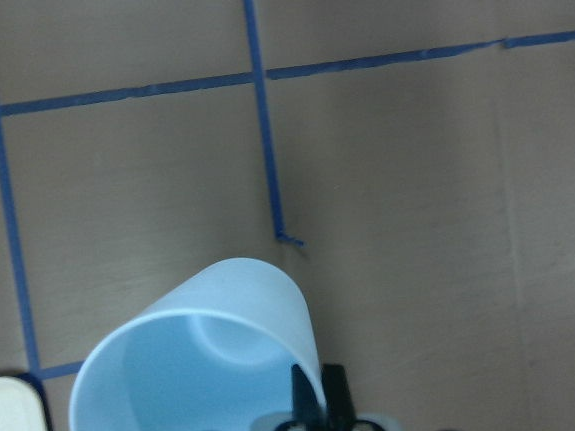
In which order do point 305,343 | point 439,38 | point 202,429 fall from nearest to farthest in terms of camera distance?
point 305,343
point 202,429
point 439,38

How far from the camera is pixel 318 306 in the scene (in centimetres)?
45.6

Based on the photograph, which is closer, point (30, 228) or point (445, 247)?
point (30, 228)

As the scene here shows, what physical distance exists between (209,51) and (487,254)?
1.128ft

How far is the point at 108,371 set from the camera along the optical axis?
169mm

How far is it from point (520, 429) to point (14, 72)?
2.008 feet

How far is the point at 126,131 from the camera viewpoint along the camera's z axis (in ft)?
1.425

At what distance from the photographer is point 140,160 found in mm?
436

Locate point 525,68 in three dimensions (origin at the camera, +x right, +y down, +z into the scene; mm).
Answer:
(247, -152, 483)

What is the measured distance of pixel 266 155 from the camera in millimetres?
450

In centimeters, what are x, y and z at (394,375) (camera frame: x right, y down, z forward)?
(10.8, 16.2, 46.6)

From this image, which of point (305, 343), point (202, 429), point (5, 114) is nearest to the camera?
point (305, 343)

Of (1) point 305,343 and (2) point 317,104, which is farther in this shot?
(2) point 317,104

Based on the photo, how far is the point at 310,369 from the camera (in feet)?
0.466

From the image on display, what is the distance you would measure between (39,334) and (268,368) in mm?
308

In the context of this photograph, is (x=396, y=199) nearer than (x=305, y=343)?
No

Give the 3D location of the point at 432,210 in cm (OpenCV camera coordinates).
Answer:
(14.7, -0.5, 47.1)

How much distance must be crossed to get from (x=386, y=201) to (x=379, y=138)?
6.3 centimetres

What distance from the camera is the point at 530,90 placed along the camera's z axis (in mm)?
484

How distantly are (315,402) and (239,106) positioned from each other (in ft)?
1.174

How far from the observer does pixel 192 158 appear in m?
0.441

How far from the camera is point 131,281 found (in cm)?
43.5

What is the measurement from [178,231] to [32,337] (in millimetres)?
164
